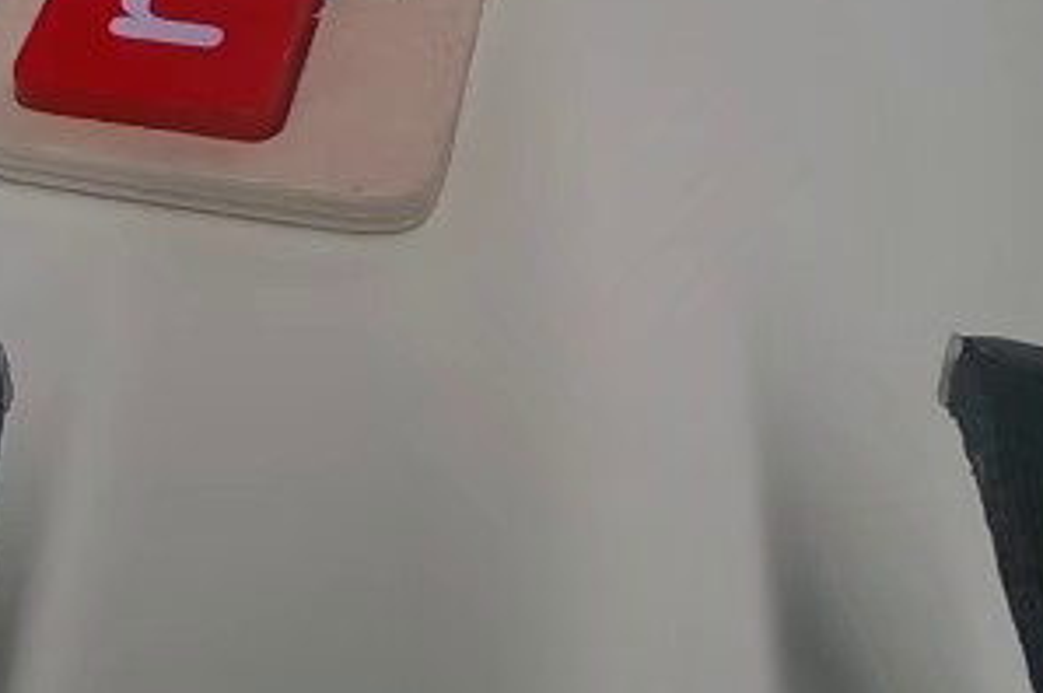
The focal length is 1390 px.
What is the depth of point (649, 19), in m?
0.194
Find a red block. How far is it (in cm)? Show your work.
Position in the image: (176, 26)
Edge pixels: (44, 8), (307, 43)
Apparent span = sqrt((307 - 44)^2 + (43 - 8)^2) = 265 px
Real span ≈ 3.4 cm
Distance = focal length * real span / apparent span = 1390 * 3.4 / 265 = 17.8 cm
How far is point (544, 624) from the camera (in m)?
0.141
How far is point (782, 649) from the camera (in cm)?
13.9
